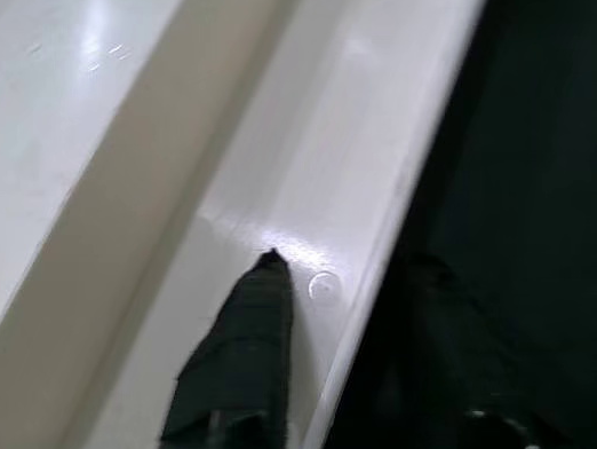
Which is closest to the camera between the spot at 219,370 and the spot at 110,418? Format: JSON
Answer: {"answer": "spot at 219,370"}
